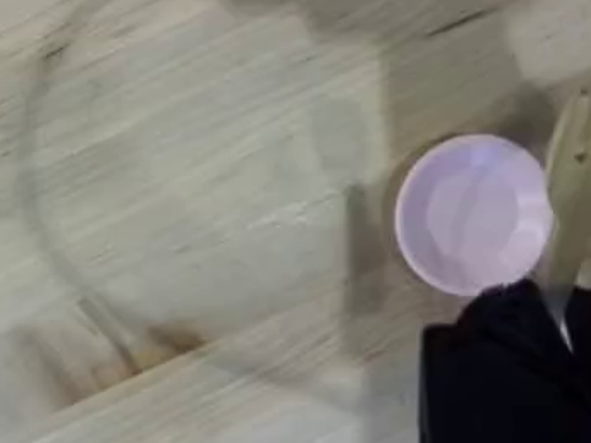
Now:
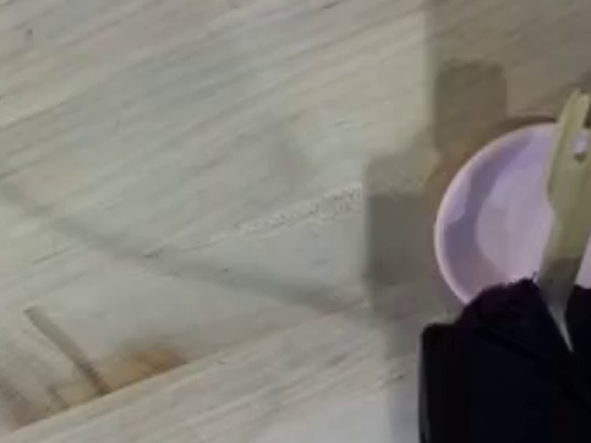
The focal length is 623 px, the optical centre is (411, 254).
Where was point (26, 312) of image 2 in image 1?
[79, 302]
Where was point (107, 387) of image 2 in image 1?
[138, 367]
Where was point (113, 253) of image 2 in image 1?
[149, 251]
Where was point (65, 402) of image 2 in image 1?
[104, 382]
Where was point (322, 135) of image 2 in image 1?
[307, 153]
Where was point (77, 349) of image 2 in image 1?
[117, 334]
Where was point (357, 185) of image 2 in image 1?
[333, 190]
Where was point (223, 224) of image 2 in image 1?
[233, 225]
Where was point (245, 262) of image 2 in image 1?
[250, 255]
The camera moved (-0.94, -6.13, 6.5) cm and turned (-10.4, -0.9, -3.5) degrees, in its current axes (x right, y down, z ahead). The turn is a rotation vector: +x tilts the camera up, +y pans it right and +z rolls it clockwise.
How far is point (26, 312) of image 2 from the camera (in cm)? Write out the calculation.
Match in image 1: (79, 302)
Lens distortion: small
Corrected for the turn = (79, 302) rotated by (10.4, 0.9, 3.5) degrees = (91, 169)
Disparity in y = 169 - 312 = -143 px
Pixels from centre = 169 - 254 = -85 px
Depth = (focal length * move down - pixels from centre * move ahead) / disparity = (623 * (-6.13) - (-85) * 6.5) / (-143) = (-3818.99 - (-552.5)) / (-143) = -3266.49 / (-143) = 22.8 cm
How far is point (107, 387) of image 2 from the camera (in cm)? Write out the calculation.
Match in image 1: (138, 367)
Lens distortion: small
Corrected for the turn = (138, 367) rotated by (10.4, 0.9, 3.5) degrees = (150, 236)
Disparity in y = 236 - 387 = -151 px
Pixels from centre = 236 - 254 = -18 px
Depth = (focal length * move down - pixels from centre * move ahead) / disparity = (623 * (-6.13) - (-18) * 6.5) / (-151) = (-3818.99 - (-117)) / (-151) = -3701.99 / (-151) = 24.5 cm
